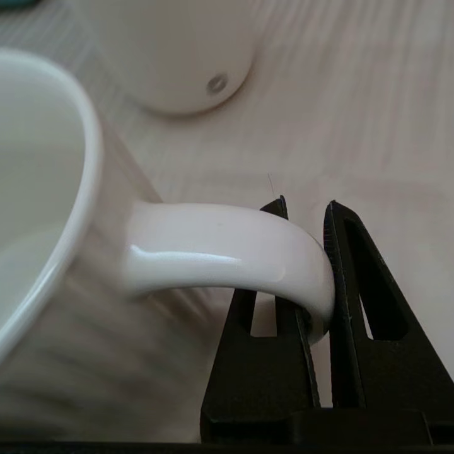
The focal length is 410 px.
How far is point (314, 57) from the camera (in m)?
0.208
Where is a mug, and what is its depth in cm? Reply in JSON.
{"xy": [174, 43], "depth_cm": 15.9}
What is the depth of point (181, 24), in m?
0.156
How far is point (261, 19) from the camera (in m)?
0.226
